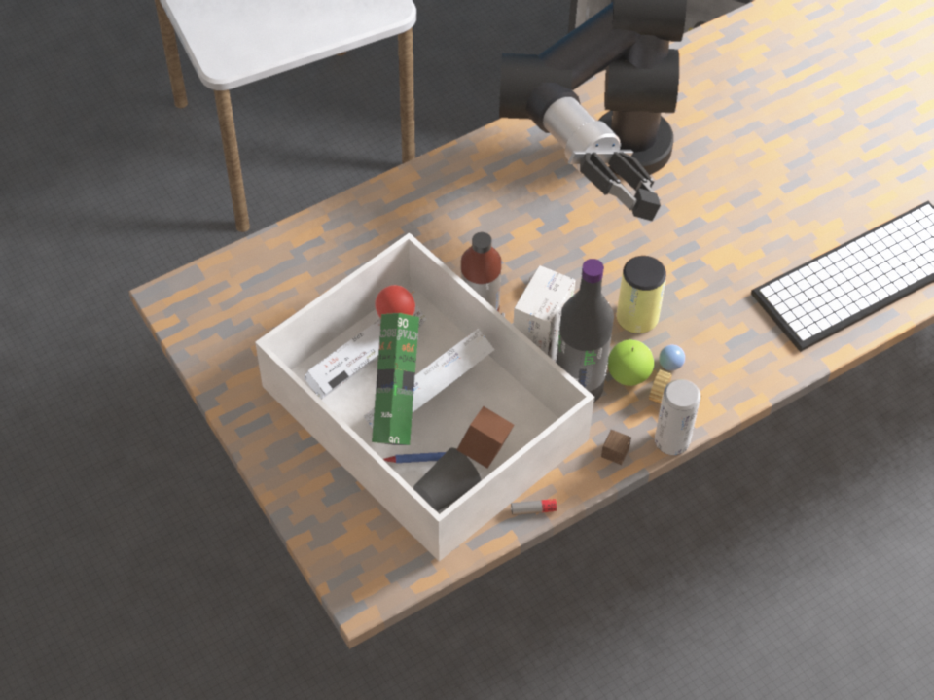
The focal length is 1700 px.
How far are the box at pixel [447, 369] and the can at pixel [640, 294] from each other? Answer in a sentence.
My estimate is 0.32 metres.
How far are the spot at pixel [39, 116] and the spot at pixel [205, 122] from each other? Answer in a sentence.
My estimate is 0.37 metres.
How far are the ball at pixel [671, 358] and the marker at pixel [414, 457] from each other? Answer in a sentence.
My estimate is 0.42 metres.
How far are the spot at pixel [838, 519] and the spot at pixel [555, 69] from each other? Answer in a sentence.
My estimate is 1.08 metres.
